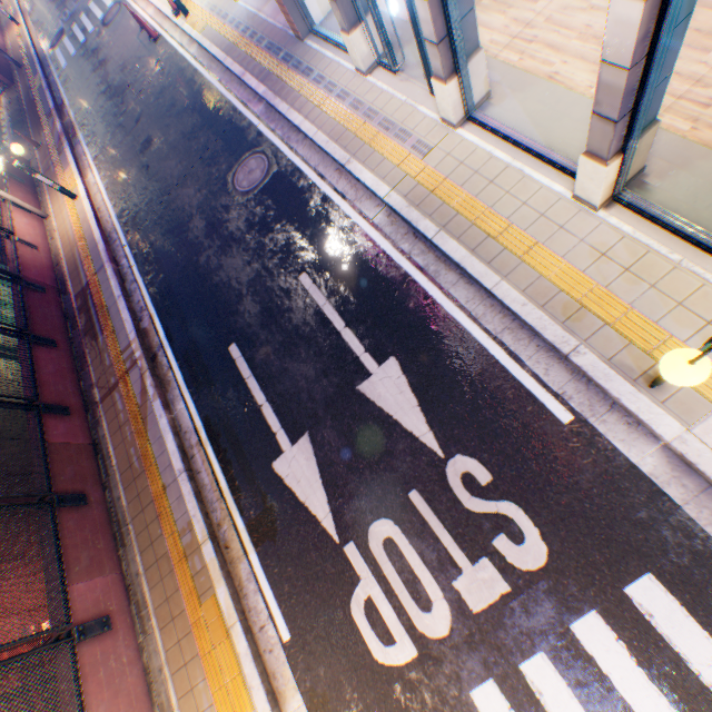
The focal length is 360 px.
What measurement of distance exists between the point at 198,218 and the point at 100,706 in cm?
970

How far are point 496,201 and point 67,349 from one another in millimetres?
11002

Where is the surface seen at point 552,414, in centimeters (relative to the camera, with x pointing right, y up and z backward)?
(257, -76, -466)

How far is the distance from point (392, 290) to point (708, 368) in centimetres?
433

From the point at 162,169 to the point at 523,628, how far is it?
13.6m

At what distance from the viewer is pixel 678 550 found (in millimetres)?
3814

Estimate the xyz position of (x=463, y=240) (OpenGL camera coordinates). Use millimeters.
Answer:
(1700, 1823, -5637)

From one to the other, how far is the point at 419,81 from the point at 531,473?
7.33 m

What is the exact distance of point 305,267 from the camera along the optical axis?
723 cm

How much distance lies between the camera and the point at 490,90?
20.3 ft

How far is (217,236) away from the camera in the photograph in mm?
8766

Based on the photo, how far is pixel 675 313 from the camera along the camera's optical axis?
420cm

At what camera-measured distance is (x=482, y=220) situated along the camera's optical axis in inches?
219

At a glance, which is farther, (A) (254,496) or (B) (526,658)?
(A) (254,496)

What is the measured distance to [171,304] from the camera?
884cm

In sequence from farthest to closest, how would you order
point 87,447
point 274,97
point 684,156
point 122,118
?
1. point 122,118
2. point 274,97
3. point 87,447
4. point 684,156

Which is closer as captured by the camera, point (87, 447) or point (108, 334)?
point (87, 447)

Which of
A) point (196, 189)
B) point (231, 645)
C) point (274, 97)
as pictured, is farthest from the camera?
point (196, 189)

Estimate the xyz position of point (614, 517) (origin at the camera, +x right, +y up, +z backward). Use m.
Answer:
(2.99, -1.87, -4.11)

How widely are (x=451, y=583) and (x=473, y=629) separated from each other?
20.5 inches

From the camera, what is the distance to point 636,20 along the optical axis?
2.85 meters

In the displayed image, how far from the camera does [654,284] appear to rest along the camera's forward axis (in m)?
4.37

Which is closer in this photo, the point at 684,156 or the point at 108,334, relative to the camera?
the point at 684,156
